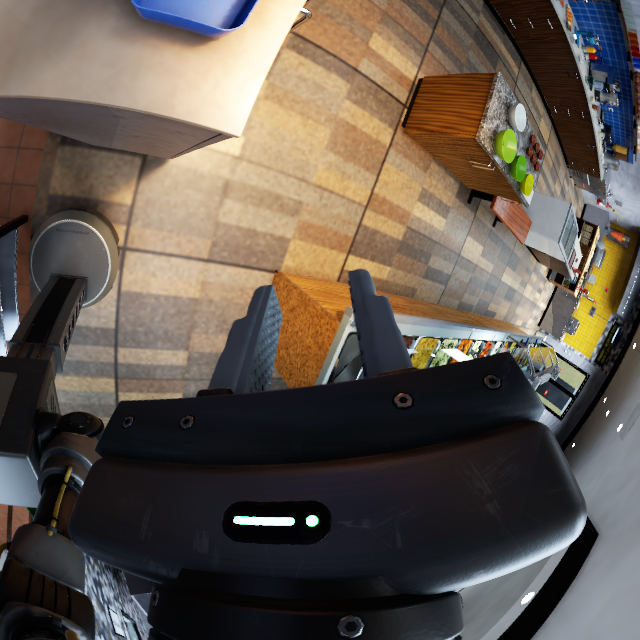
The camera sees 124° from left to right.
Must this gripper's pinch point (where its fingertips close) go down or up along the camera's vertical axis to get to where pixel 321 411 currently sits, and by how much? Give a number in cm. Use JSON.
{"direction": "down", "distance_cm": 3.3}

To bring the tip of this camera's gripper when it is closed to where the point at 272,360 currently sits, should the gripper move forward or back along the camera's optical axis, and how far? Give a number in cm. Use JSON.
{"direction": "back", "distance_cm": 2.7}

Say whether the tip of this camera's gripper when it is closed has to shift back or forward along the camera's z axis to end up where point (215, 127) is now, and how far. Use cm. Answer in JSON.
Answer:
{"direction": "forward", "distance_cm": 13.3}

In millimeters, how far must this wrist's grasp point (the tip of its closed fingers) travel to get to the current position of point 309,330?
1545

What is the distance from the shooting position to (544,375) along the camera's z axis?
3.216m

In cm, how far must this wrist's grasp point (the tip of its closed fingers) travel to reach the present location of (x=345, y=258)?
227.0

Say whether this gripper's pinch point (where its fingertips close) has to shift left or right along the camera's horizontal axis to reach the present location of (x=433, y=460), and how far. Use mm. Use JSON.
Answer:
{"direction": "right", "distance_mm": 23}

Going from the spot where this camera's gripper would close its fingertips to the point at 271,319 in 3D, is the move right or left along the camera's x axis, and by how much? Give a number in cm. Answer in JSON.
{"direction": "left", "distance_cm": 1.9}

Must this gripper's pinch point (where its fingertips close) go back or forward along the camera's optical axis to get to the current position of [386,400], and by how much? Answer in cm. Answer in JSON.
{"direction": "back", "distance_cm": 9.3}

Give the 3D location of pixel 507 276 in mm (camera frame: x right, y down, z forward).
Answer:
(3192, -741, 4310)

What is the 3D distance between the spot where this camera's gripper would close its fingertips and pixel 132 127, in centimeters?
50.8

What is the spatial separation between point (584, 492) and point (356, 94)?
504.6 cm

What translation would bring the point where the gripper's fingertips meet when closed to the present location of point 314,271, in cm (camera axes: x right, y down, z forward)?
(-3.9, -36.1, 211.3)

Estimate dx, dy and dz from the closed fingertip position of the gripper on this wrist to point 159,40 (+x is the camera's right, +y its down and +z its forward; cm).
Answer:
(-17.7, -30.1, 3.8)

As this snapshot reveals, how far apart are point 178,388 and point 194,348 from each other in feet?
1.278

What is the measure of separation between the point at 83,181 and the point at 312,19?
5.723ft

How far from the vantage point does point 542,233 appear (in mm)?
3052

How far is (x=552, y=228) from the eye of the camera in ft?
9.612

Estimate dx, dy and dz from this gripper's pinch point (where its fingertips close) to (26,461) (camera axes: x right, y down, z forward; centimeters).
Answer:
(-45.5, 23.4, 10.6)

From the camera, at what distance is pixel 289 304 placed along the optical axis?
1.891 metres
